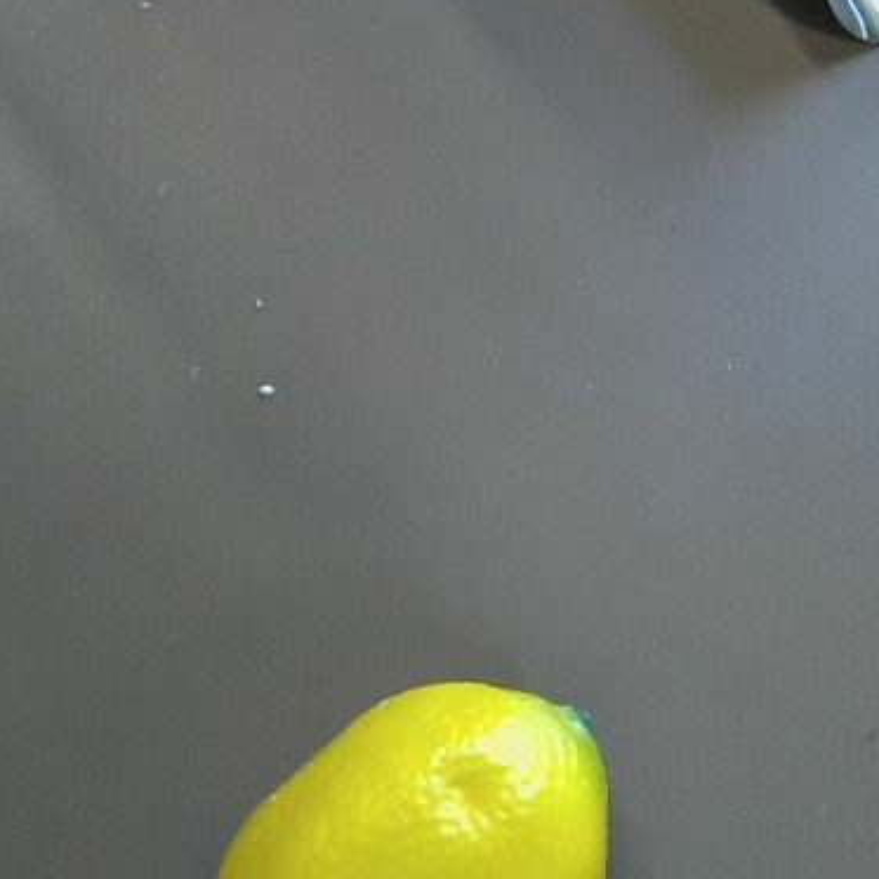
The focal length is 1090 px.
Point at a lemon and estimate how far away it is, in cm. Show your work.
Location: (430, 790)
Opposite edges: (286, 780), (606, 780)
Span in pixels = 606 − 286 = 320 px
True span ≈ 6.6 cm
Depth = focal length × true span ÷ span in pixels = 1090 × 6.6 ÷ 320 = 22.5 cm
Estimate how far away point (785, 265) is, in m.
0.296
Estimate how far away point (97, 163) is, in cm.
30.4
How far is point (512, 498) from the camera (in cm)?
27.9
